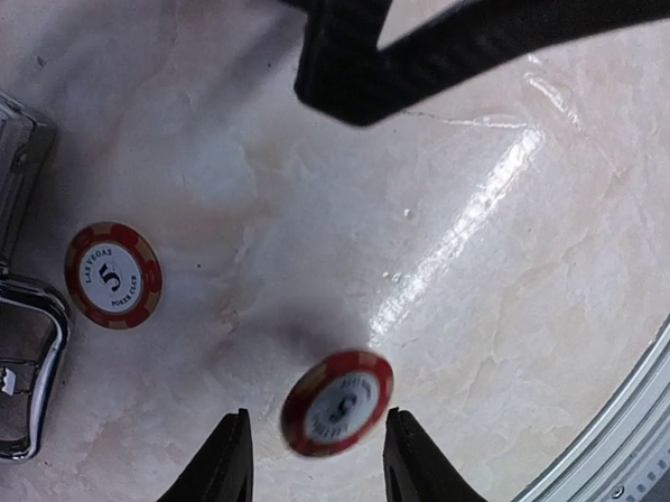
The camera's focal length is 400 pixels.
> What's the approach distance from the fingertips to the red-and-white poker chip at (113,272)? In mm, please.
48 mm
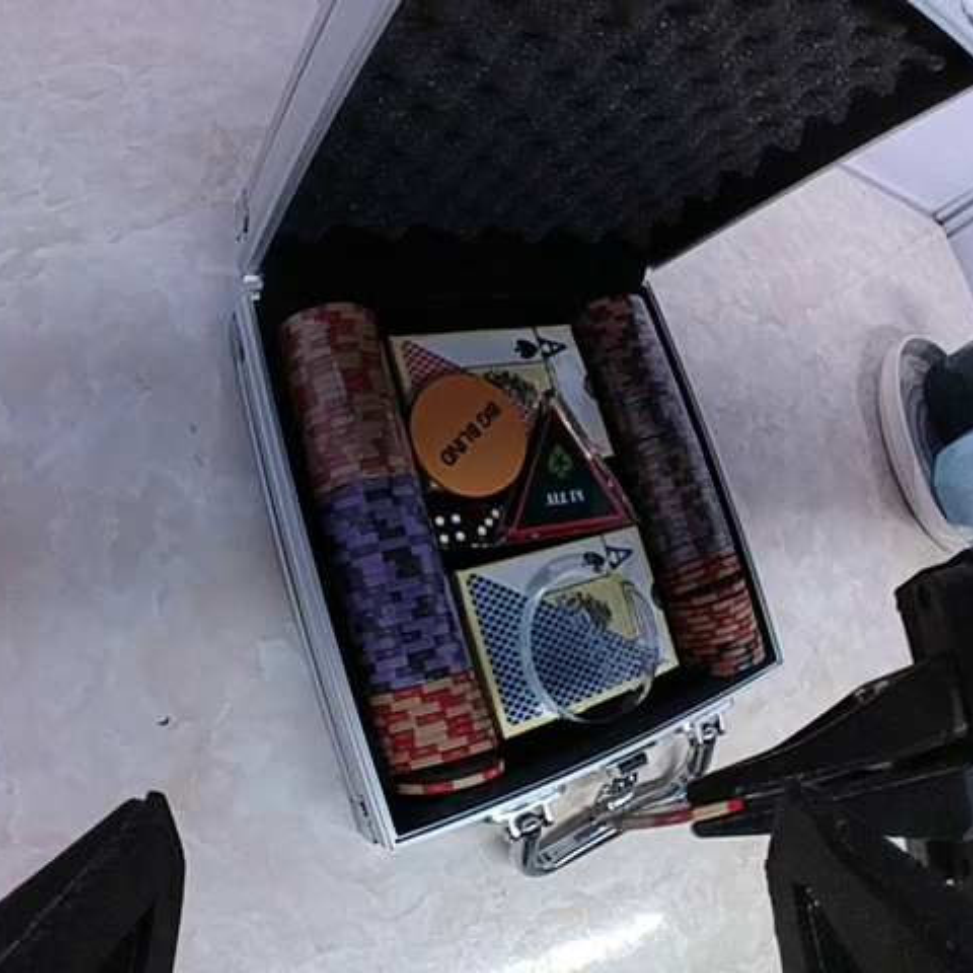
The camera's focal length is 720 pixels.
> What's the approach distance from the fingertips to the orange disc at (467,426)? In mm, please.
193 mm
